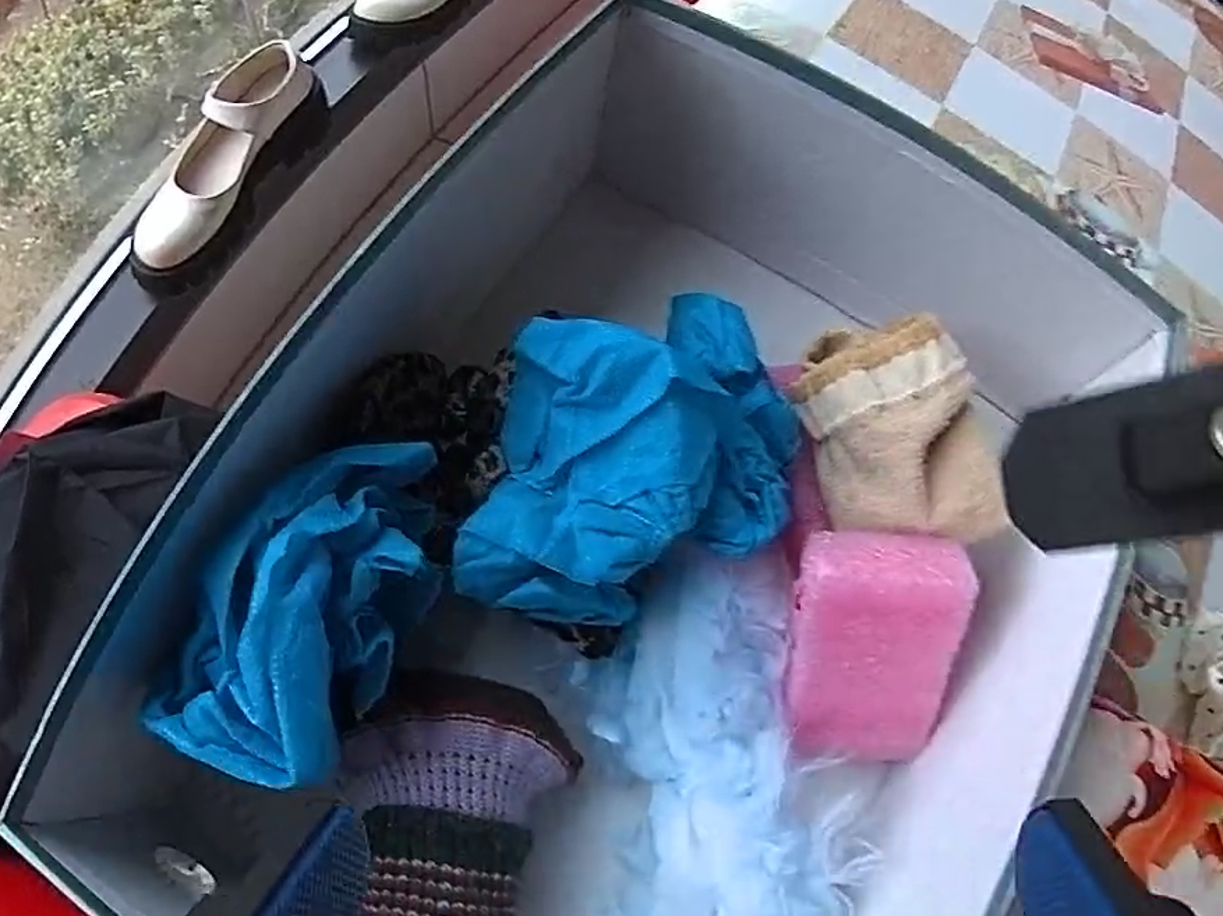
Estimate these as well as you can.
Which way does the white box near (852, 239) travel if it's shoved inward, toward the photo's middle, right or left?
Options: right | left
left
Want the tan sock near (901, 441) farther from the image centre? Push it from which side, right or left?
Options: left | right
left
